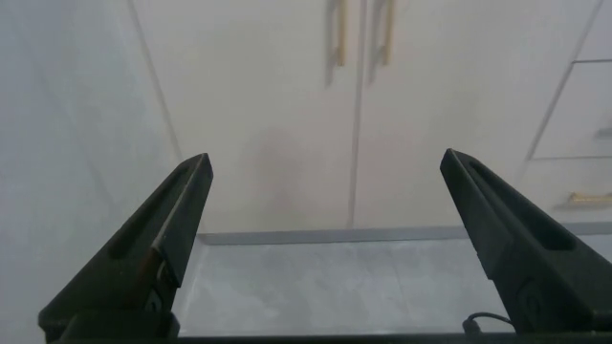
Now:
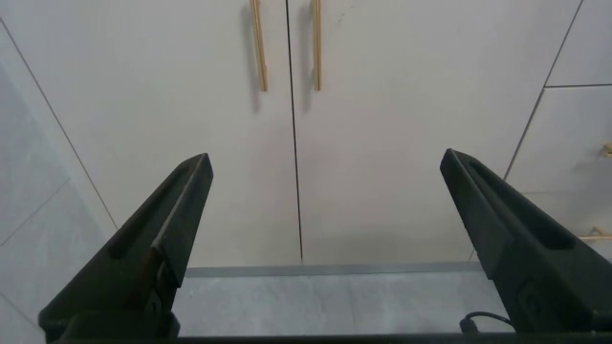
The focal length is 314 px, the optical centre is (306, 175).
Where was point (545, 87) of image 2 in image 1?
[574, 62]
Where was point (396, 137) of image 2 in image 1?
[444, 106]
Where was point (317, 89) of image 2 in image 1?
[384, 64]
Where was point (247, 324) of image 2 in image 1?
[300, 282]
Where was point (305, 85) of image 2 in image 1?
[373, 60]
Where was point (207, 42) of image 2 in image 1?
[296, 22]
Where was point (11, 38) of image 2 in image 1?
[136, 20]
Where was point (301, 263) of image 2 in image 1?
[350, 227]
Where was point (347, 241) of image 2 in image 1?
[392, 205]
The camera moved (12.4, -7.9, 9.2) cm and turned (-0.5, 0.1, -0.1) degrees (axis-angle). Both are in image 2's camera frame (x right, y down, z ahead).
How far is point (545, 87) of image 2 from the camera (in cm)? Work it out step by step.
Same point in image 1: (574, 62)
Lens distortion: small
Corrected for the turn = (574, 62) rotated by (0.5, -0.1, 0.1) degrees = (574, 60)
Disparity in x = 574 − 545 = 29 px
Pixels from centre = 574 − 306 = 268 px
Depth = (focal length × move right − pixels from centre × move ahead) ÷ disparity = (314 × 12.4 − 268 × 9.2) ÷ 29 = (3893.6 − 2465.6) ÷ 29 = 1428 ÷ 29 = 49.2 cm
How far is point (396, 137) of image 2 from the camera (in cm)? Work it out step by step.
Same point in image 1: (444, 106)
Lens distortion: small
Corrected for the turn = (444, 106) rotated by (0.5, -0.1, 0.1) degrees = (444, 103)
Disparity in x = 444 − 396 = 48 px
Pixels from centre = 444 − 306 = 138 px
Depth = (focal length × move right − pixels from centre × move ahead) ÷ disparity = (314 × 12.4 − 138 × 9.2) ÷ 48 = (3893.6 − 1269.6) ÷ 48 = 2624 ÷ 48 = 54.7 cm
